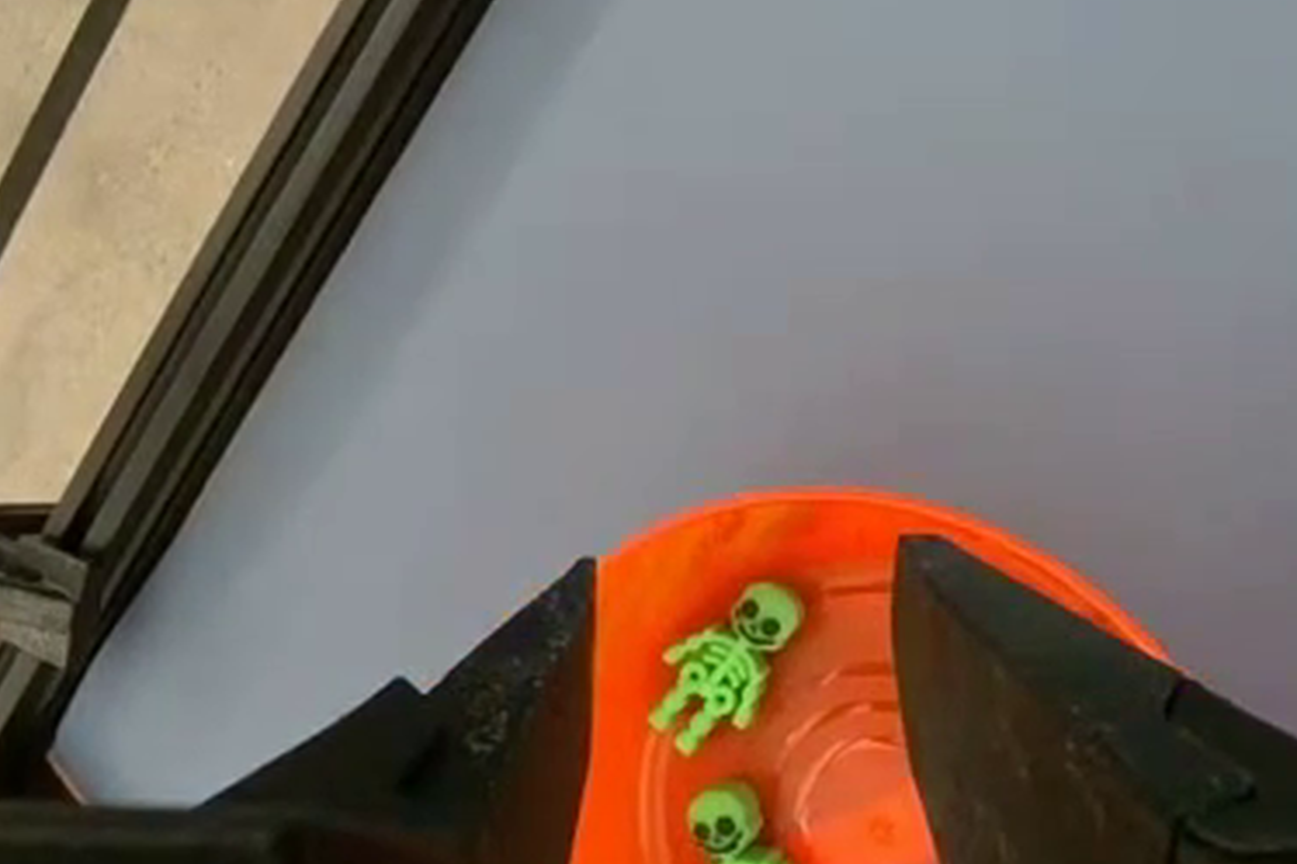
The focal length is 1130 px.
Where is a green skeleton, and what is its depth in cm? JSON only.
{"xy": [716, 661], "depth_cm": 19.6}
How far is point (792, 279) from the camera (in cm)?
20.9
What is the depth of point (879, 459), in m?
0.201
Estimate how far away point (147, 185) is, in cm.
142.6
